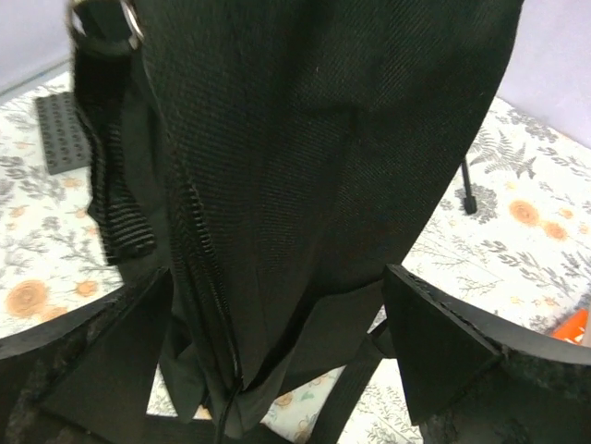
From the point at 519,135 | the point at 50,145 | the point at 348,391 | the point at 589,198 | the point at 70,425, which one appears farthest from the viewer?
the point at 519,135

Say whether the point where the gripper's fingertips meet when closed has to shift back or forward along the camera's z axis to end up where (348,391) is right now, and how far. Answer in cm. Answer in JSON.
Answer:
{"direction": "forward", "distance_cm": 22.2}

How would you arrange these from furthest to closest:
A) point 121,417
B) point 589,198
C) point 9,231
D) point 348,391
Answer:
1. point 589,198
2. point 9,231
3. point 348,391
4. point 121,417

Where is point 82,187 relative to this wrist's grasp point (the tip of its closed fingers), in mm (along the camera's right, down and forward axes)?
(-241, -60, 304)

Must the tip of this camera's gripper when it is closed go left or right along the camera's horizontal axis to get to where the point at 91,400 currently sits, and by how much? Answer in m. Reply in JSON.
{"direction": "left", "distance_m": 0.037}

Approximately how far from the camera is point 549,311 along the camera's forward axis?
0.445 meters

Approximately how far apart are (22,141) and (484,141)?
0.611 meters

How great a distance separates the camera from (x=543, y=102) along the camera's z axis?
594 mm

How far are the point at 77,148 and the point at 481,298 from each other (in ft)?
1.635

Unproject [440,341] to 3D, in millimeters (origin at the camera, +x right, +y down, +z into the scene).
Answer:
(35, 29, 98)

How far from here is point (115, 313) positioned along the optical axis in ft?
0.321

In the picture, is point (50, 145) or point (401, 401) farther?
point (50, 145)

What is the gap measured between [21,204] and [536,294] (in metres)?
0.585

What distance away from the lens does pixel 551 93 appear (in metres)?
0.580

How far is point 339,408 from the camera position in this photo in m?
0.363

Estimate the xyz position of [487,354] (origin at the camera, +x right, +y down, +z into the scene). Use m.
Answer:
(0.036, 0.025, 0.076)

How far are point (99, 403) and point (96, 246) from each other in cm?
37.1

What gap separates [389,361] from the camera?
395mm

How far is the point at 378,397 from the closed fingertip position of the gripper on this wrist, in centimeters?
28.0

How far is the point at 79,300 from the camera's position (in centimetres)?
38.5

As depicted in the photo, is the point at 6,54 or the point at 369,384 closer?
the point at 369,384

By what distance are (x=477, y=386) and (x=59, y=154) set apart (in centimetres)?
51.3

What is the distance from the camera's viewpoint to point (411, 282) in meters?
0.122

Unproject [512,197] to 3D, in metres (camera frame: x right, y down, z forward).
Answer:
(0.280, -0.032, 0.525)

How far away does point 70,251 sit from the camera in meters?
0.410

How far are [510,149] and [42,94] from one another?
0.648 meters

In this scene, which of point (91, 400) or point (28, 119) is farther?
point (28, 119)
